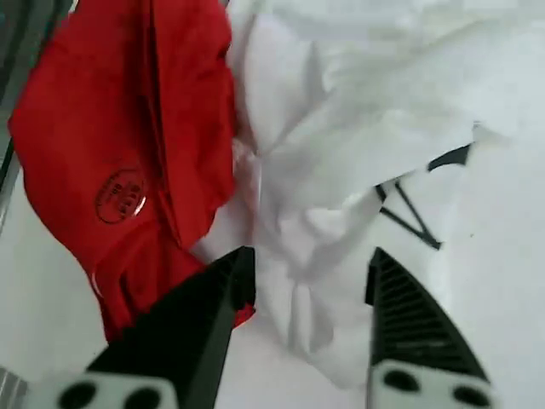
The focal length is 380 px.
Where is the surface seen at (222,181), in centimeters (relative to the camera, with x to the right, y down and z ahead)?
(-2.5, -1.2, 19.7)

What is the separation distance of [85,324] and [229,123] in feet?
0.610

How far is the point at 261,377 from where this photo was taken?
0.772ft

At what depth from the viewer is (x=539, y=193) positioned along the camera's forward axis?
18.9cm

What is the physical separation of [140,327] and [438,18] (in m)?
0.194

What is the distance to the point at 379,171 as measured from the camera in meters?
0.154

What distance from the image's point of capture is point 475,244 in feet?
0.650

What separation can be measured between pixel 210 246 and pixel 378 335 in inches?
6.34

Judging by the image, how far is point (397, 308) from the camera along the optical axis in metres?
0.100

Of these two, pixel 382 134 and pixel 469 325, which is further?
pixel 469 325

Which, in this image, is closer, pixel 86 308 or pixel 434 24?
pixel 434 24

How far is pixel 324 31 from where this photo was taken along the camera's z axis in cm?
18.6

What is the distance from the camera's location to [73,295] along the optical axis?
27.4cm

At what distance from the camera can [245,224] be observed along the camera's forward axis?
233mm

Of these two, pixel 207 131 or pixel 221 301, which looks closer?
pixel 221 301

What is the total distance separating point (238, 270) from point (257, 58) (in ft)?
0.359

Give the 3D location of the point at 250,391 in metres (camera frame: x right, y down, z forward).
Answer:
(-0.013, 0.115, 0.238)

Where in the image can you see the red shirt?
(128, 128)

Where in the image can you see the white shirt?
(358, 112)
